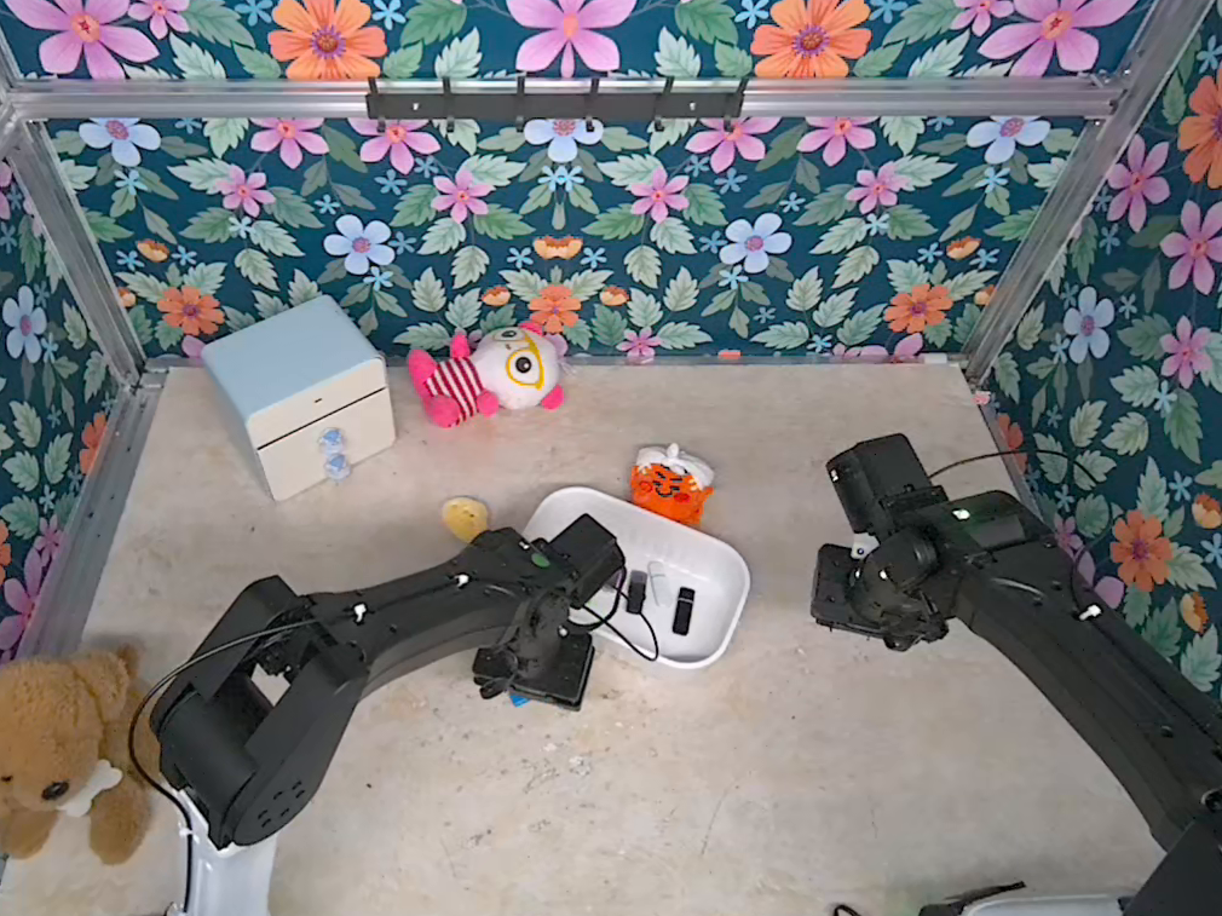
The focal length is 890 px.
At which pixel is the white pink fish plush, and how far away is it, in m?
(485, 373), 1.126 m
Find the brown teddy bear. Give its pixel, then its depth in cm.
(28, 743), 70.0 cm
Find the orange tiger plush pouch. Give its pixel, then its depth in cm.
(674, 482), 103.4 cm
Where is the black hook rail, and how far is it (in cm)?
(448, 103), 93.8 cm
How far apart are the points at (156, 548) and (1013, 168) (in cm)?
109.9
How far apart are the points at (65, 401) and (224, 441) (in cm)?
20.6
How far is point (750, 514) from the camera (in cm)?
108.1
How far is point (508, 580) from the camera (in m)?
0.64
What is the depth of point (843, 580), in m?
0.76
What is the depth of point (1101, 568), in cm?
102.3
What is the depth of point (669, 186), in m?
1.07
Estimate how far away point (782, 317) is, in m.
1.22
